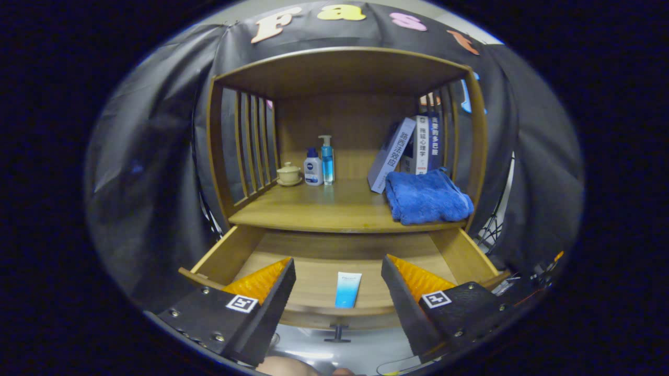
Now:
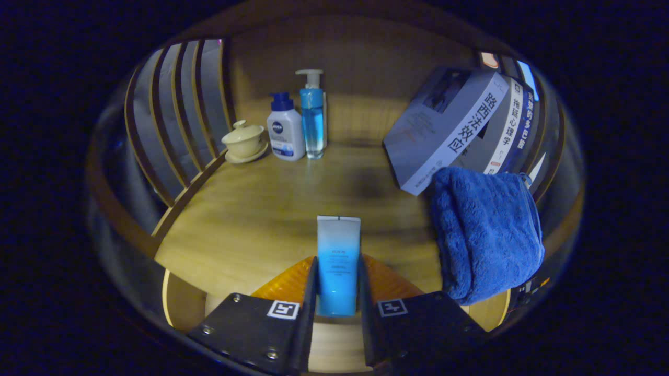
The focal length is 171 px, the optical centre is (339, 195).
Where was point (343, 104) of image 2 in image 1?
[343, 155]
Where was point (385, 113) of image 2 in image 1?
[366, 159]
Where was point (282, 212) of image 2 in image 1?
[314, 199]
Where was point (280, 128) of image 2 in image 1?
[311, 166]
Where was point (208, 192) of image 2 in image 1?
[267, 196]
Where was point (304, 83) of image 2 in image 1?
[322, 143]
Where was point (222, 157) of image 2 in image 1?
[274, 182]
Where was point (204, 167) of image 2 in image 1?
[265, 185]
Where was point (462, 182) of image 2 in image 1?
[393, 174]
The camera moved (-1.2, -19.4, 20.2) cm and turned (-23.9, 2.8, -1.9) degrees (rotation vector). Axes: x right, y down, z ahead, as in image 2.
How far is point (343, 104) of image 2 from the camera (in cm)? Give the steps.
Match in image 1: (343, 155)
Lens distortion: too large to triangulate
Depth ≈ 28.8 cm
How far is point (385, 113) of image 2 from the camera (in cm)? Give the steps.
Match in image 1: (366, 159)
Lens distortion: too large to triangulate
Depth ≈ 29.6 cm
